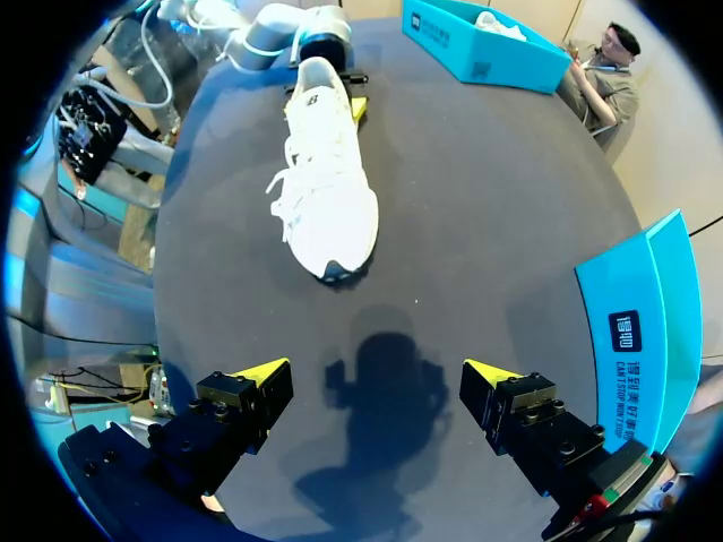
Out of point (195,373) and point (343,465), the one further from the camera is point (195,373).
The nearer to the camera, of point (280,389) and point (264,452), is point (280,389).
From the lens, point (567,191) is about 267 mm away.
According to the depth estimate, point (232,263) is 284 mm from the camera.
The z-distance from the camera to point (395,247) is 269 mm.
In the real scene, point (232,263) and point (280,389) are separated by 243 mm, point to point.
